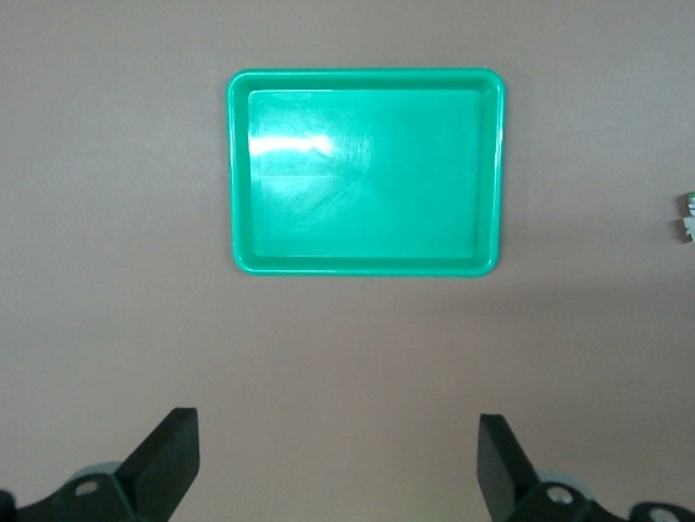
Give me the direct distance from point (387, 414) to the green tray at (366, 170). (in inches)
roughly 13.3 inches
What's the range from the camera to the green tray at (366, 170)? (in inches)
roughly 24.0 inches
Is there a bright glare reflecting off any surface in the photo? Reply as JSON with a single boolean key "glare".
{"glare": true}
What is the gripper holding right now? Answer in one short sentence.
The gripper isn't holding anything.
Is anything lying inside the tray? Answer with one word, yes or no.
No
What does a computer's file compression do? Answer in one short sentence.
It makes files take up less storage space.
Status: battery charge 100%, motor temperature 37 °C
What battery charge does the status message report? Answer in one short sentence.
The battery charge is 100%.
